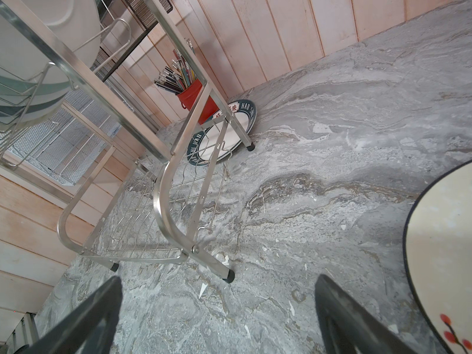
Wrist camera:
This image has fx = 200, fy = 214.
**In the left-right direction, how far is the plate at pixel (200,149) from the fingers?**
1.5 in to the left, more or less.

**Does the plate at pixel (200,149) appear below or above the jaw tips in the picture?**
The plate at pixel (200,149) appears above the jaw tips in the picture.

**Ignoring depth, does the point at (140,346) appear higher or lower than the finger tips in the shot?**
In the shot, the point at (140,346) appears lower than the finger tips.

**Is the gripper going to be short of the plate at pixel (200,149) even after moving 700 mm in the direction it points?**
No.

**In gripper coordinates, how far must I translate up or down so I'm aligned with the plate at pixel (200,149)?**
It's 3.5 in down.

